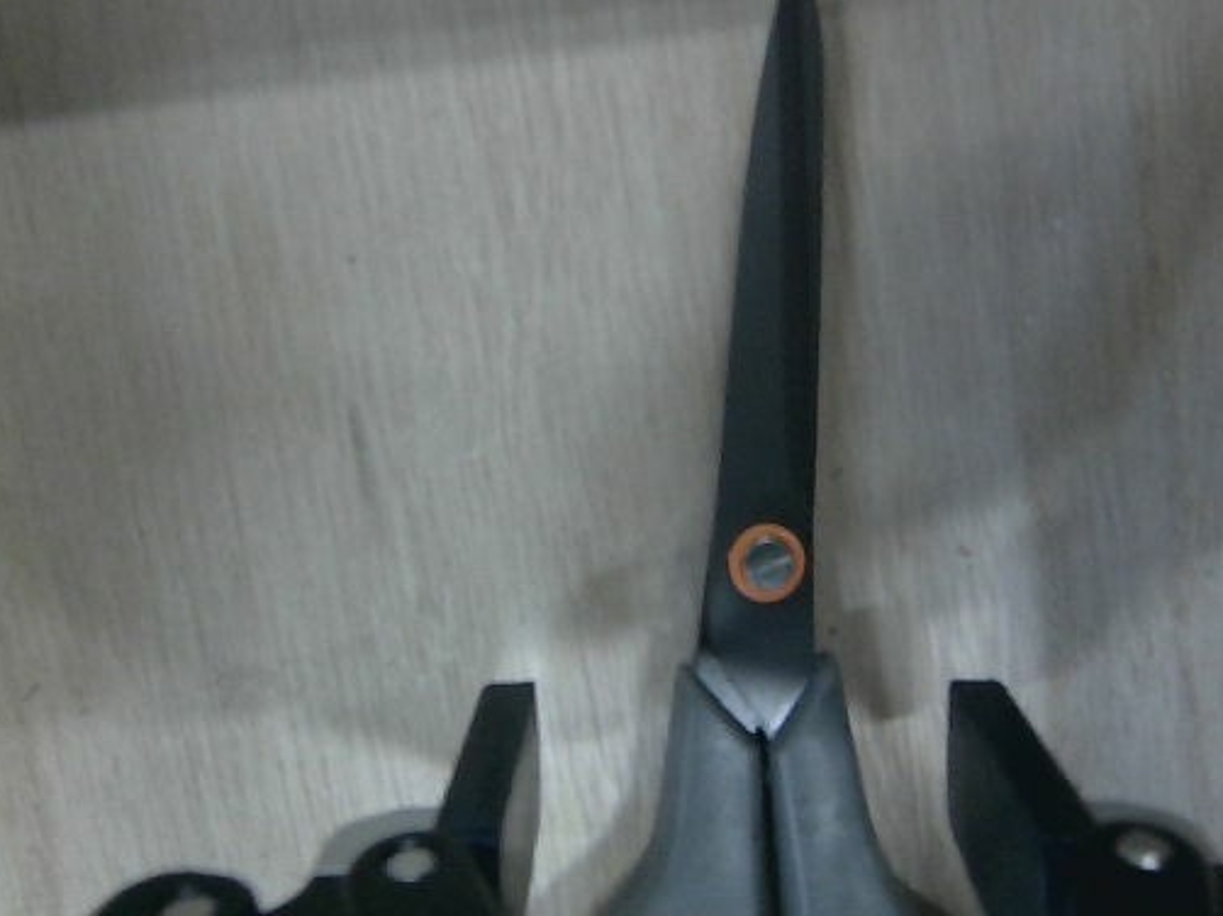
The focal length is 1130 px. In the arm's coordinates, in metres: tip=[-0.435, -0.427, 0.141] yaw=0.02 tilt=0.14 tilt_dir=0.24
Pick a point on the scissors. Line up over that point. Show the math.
Scissors: pixel (775, 359)
Where the gripper would land: (742, 739)
Error right in the picture ≈ 0.001 m
Error up in the picture ≈ 0.056 m
Picture right, in the arm's axes = (cos(yaw), sin(yaw)) = (cos(0.02), sin(0.02)) = (1.000, 0.020)
Picture up, in the arm's axes = (-sin(yaw), cos(yaw)) = (-0.020, 1.000)
Move = error right × picture right + error up × picture up = 0.001 × (1.000, 0.020) + 0.056 × (-0.020, 1.000) = (0.000, 0.056) m
Goal = tip + move = (-0.435, -0.427) + (0.000, 0.056) = (-0.435, -0.371) m
Length of the move = √(0.000² + 0.056²) = 0.056 m
Lined up to begin with (within 0.02 m)? 0.056 ≥ 0.02, so no
